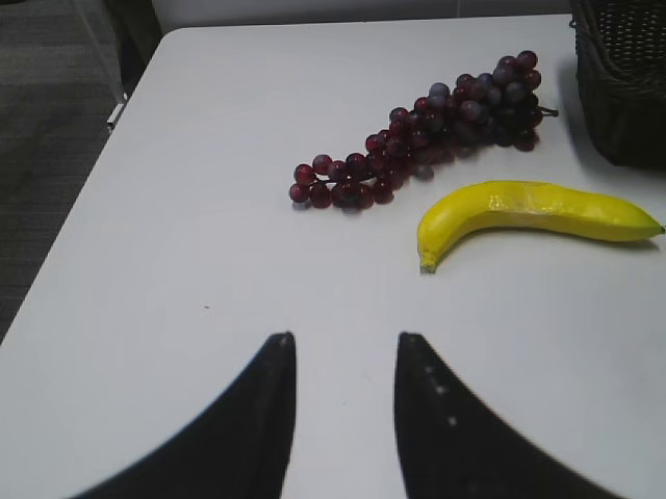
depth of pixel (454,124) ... 430 millimetres
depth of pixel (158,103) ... 533 millimetres
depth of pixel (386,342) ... 346 millimetres
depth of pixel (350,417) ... 317 millimetres
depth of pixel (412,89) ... 510 millimetres
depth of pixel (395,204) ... 424 millimetres
